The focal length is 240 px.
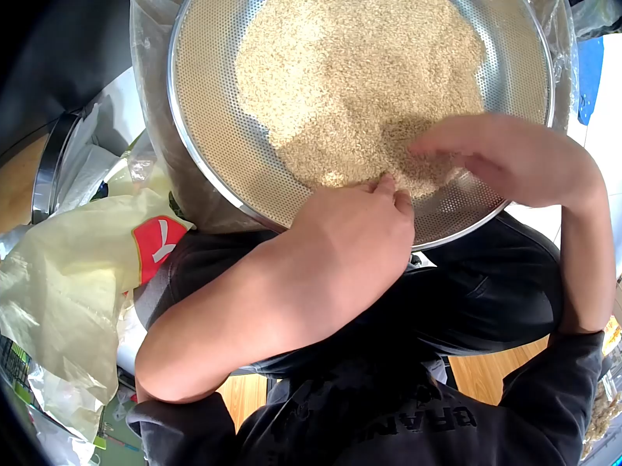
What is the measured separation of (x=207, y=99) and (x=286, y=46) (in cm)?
9.8

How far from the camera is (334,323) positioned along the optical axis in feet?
0.379

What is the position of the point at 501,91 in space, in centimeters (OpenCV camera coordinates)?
(22.4, -17.5, 17.8)

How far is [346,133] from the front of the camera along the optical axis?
0.815 ft

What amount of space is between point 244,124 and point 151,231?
0.147m

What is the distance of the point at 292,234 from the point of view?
13.0 cm

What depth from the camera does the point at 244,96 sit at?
0.735 feet

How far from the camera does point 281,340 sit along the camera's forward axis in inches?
4.53

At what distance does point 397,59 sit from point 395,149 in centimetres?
10.7

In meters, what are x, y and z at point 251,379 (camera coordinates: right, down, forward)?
(-0.340, 0.784, 1.077)

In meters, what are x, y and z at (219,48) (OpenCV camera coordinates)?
(-0.103, -0.192, 0.180)

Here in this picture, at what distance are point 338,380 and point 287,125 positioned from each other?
300 millimetres

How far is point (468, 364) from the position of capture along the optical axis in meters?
0.645

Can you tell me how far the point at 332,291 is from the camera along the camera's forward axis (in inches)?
4.50

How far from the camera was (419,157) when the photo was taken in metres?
0.232

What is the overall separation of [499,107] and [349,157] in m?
0.205

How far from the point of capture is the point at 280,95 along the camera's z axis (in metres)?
0.219
